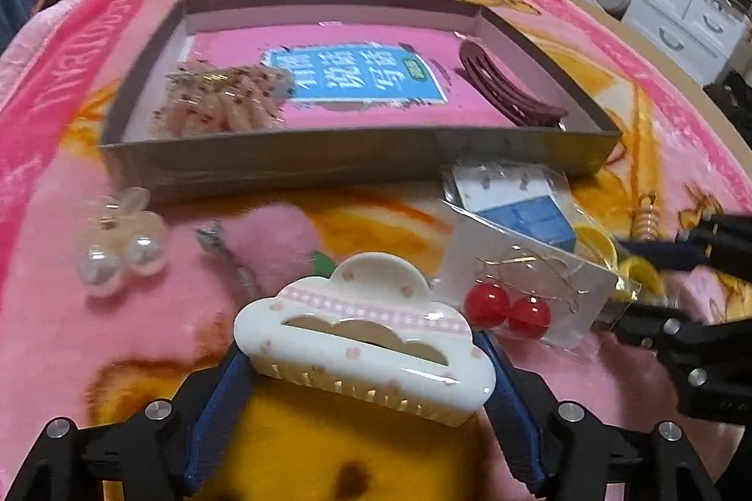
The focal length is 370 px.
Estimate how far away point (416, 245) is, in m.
0.17
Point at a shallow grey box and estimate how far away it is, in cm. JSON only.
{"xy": [190, 167], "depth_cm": 14.9}
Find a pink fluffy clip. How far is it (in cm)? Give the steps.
Location: (271, 246)
Edges: (229, 265), (310, 221)
Span in pixels = √((310 − 229)² + (265 − 221)²) = 92 px
Actual span ≈ 3.2 cm
Depth = focal length × actual span / span in pixels = 370 × 3.2 / 92 = 12.9 cm
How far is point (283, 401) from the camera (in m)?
0.12
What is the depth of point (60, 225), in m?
0.15
